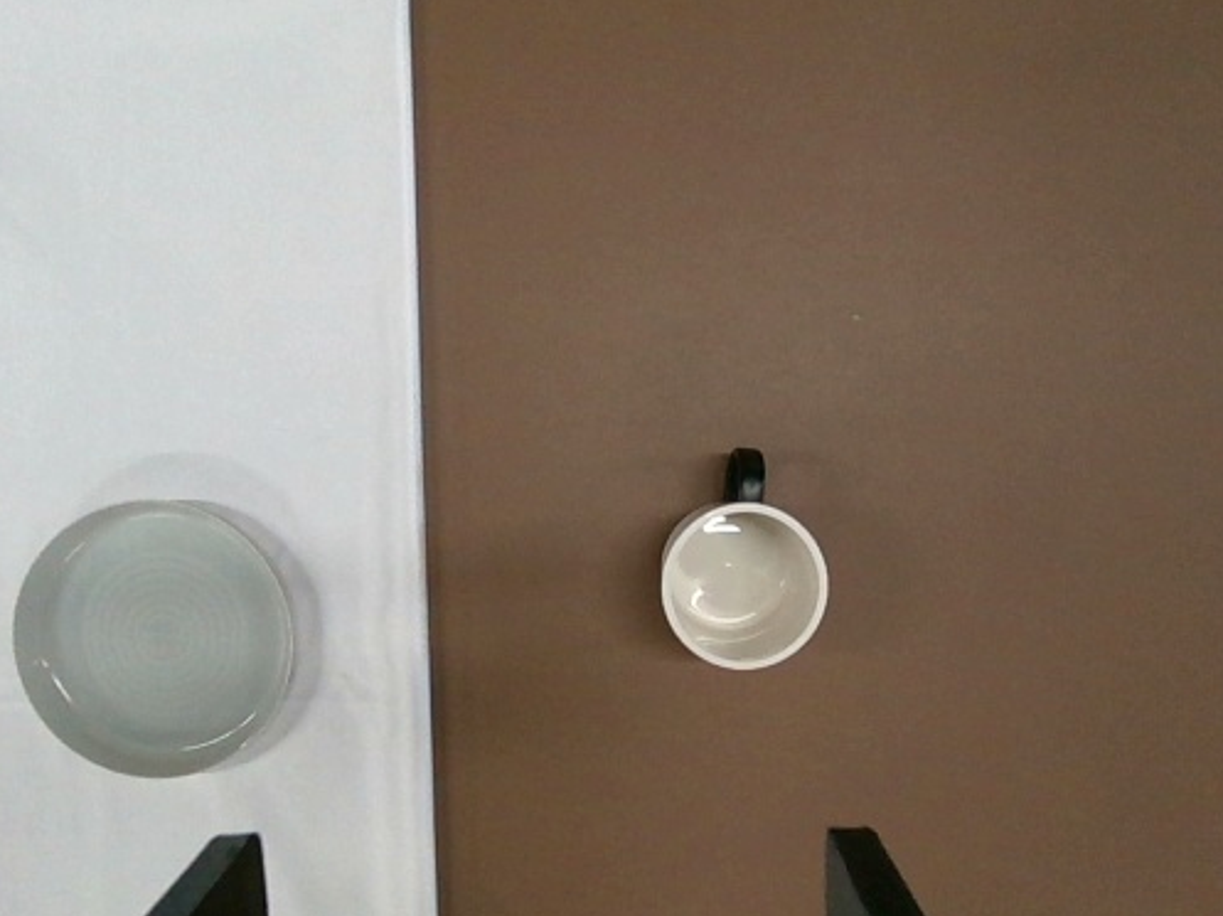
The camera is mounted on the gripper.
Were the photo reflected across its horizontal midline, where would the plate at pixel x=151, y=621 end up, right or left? Left.
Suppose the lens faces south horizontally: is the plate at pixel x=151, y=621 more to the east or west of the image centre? East.
